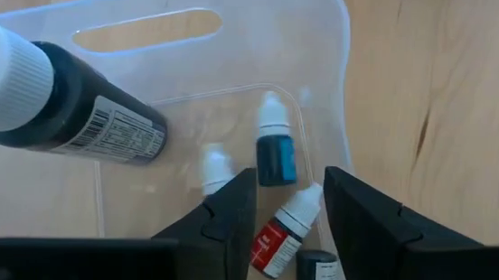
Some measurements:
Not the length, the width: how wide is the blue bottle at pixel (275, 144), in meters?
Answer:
The blue bottle at pixel (275, 144): about 0.018 meters.
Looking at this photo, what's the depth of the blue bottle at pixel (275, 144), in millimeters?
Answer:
Somewhere near 148 millimeters.
